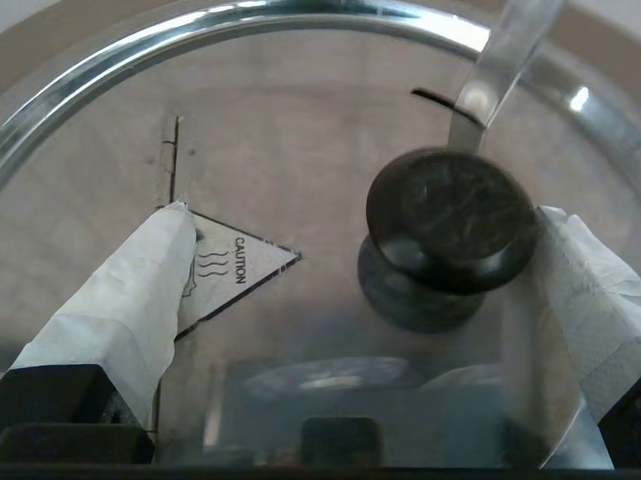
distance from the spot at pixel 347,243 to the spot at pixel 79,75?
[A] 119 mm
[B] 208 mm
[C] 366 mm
A
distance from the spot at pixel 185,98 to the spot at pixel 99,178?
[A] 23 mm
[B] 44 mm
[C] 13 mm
B
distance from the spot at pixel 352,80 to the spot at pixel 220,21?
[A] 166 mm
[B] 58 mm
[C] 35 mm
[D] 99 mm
B
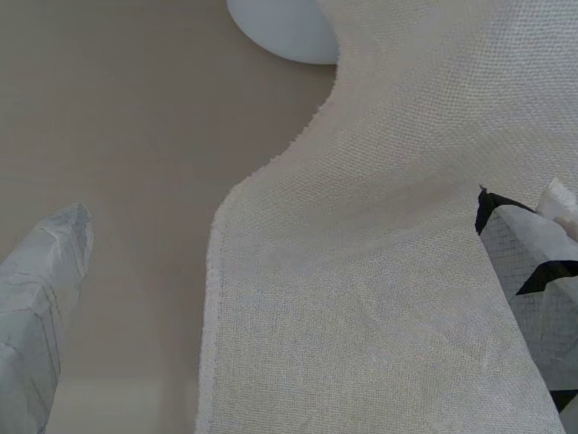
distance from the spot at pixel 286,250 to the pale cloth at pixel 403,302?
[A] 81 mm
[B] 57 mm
B
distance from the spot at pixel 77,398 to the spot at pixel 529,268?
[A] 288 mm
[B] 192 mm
B
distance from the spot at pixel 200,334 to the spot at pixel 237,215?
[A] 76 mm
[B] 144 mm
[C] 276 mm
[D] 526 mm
A
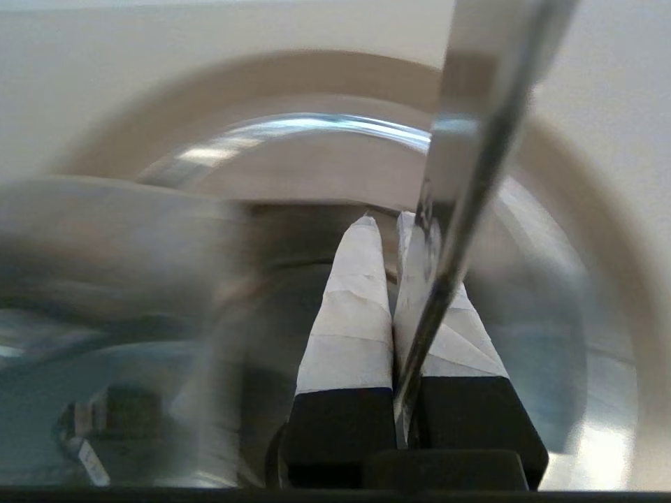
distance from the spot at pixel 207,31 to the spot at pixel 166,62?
29 mm
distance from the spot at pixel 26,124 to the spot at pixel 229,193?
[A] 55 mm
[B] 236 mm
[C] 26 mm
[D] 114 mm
D
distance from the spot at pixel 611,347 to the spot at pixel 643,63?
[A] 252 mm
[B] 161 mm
B
